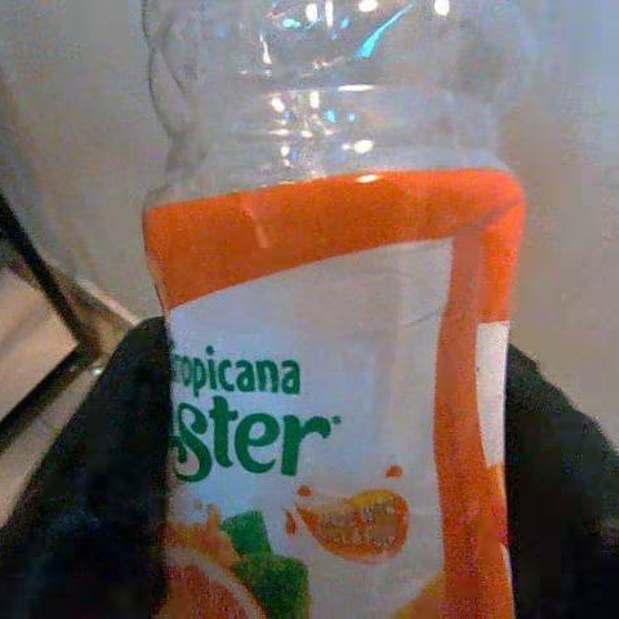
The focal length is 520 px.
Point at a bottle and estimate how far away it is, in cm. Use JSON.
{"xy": [333, 225], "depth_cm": 5.8}
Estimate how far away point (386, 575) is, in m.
0.063
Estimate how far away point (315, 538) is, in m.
0.063
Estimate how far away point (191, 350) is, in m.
0.065
